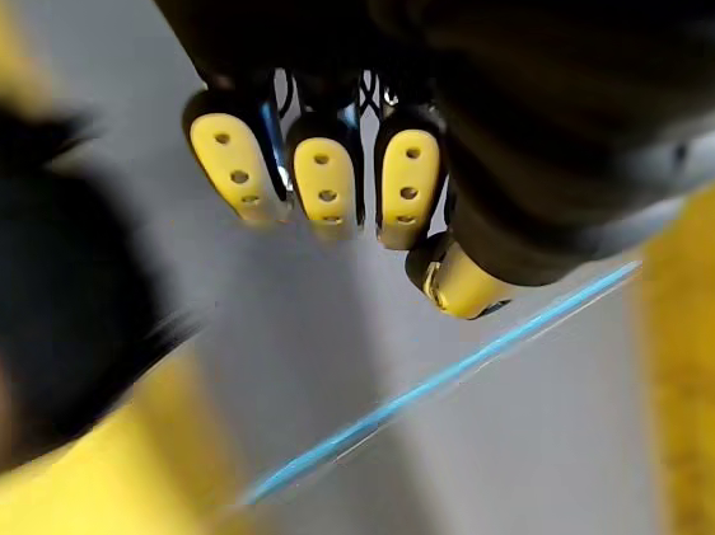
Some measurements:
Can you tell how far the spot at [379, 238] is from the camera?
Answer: 13.3 centimetres
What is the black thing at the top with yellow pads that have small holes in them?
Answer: A robotic hand
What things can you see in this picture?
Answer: A dark robotic hand with padded fingers, a thin blue strip on a grey surface, yellow areas near the edges, and a blurry black shape on the left.
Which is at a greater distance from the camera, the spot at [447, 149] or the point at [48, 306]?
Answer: the point at [48, 306]
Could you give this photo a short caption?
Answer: Robot fingers above a grey surface
